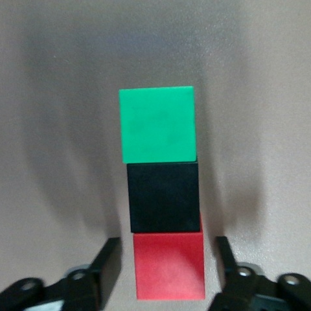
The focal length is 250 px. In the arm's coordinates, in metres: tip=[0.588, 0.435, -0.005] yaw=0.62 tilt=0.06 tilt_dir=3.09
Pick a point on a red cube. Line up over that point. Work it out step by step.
Red cube: at (169, 265)
Going straight down, the gripper lands at: (167, 247)
Gap right in the image ≈ 0.006 m
Gap up in the image ≈ 0.013 m (measured in the arm's xy plane; from this camera angle, the point appears below the landing spot)
Image right, in the arm's axes = (cos(yaw), sin(yaw)) = (cos(0.62), sin(0.62)) = (0.814, 0.581)
Image up, in the arm's axes = (-sin(yaw), cos(yaw)) = (-0.581, 0.814)
Move = gap right · image right + gap up · image up = 0.006 · (0.814, 0.581) + 0.013 · (-0.581, 0.814) = (-0.003, 0.014) m
New position = tip + move = (0.588, 0.435) + (-0.003, 0.014) = (0.585, 0.449) m
Length of the move = √((-0.003)² + 0.014²) = 0.014 m
Lined up before moving (within 0.02 m)? 0.014 < 0.02, so yes
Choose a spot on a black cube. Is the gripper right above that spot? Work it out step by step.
Black cube: at (164, 196)
Going straight down, the gripper lands at: (167, 247)
Gap right in the image ≈ 0.005 m
Gap up in the image ≈ 0.046 m
Image right, in the arm's axes = (cos(yaw), sin(yaw)) = (cos(0.62), sin(0.62)) = (0.814, 0.581)
Image up, in the arm's axes = (-sin(yaw), cos(yaw)) = (-0.581, 0.814)
Move = gap right · image right + gap up · image up = 0.005 · (0.814, 0.581) + 0.046 · (-0.581, 0.814) = (-0.023, 0.040) m
New position = tip + move = (0.588, 0.435) + (-0.023, 0.040) = (0.565, 0.475) m
Length of the move = √((-0.023)² + 0.040²) = 0.046 m
Lined up (within 0.02 m)? 0.046 ≥ 0.02, so no
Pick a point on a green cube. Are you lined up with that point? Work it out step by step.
Green cube: at (157, 124)
Going straight down, the gripper lands at: (167, 247)
Gap right in the image ≈ 0.002 m
Gap up in the image ≈ 0.078 m
Image right, in the arm's axes = (cos(yaw), sin(yaw)) = (cos(0.62), sin(0.62)) = (0.814, 0.581)
Image up, in the arm's axes = (-sin(yaw), cos(yaw)) = (-0.581, 0.814)
Move = gap right · image right + gap up · image up = 0.002 · (0.814, 0.581) + 0.078 · (-0.581, 0.814) = (-0.044, 0.065) m
New position = tip + move = (0.588, 0.435) + (-0.044, 0.065) = (0.544, 0.500) m
Length of the move = √((-0.044)² + 0.065²) = 0.078 m
Lined up (within 0.02 m)? 0.078 ≥ 0.02, so no
